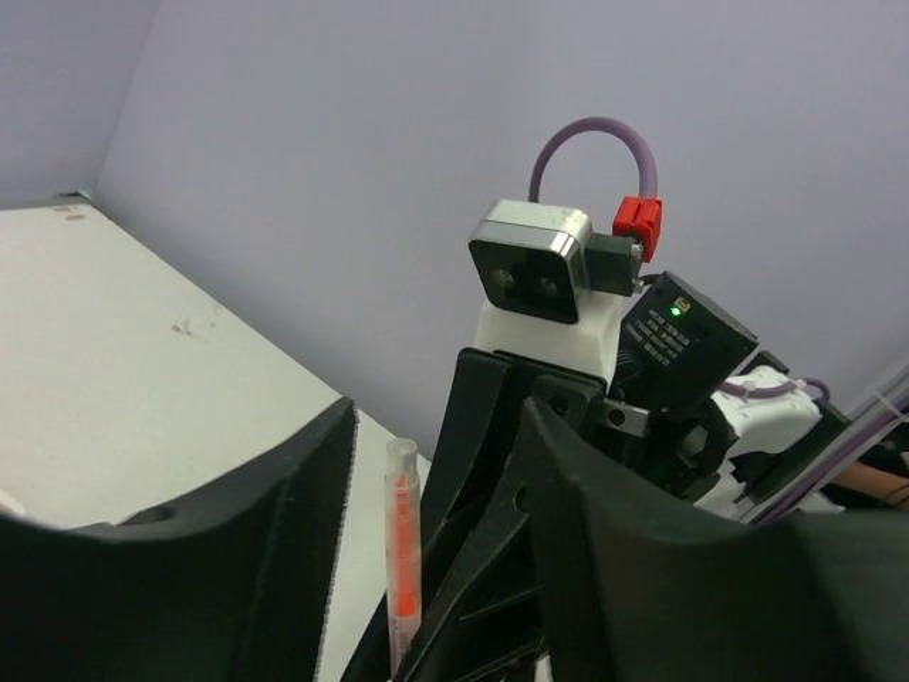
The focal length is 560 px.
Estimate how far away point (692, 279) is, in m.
0.67
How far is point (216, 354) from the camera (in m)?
0.70
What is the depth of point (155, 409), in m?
0.57
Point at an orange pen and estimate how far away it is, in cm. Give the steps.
Position in the image: (412, 614)
Endpoints: (387, 557), (421, 557)
Size in the image = 421 - 387 = 34 px
Physical size: about 1.1 cm
Depth = focal length * physical size / size in the image = 560 * 1.1 / 34 = 18.1 cm
